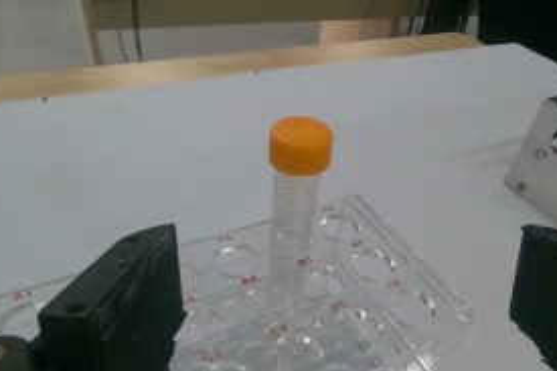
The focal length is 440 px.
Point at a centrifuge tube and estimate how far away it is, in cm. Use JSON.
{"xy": [300, 136], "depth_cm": 14.2}
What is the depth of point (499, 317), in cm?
25.6
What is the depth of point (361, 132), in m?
0.390
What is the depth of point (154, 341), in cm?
8.1
